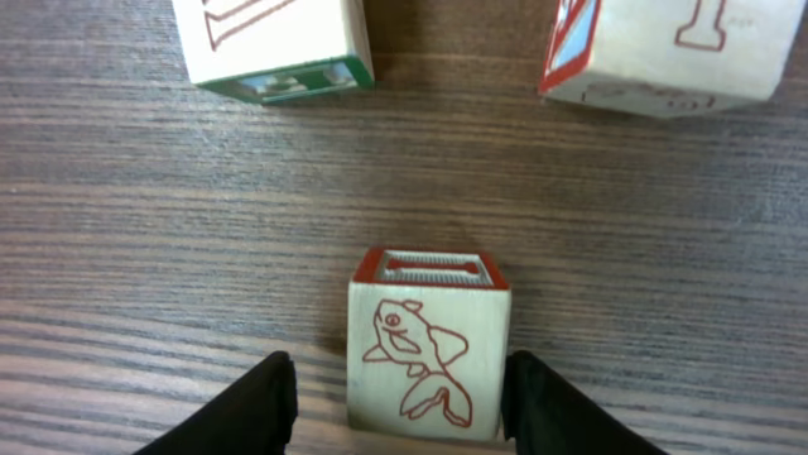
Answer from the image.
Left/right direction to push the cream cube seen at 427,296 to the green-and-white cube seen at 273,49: left.
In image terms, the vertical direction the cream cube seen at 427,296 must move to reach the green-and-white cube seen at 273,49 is up.
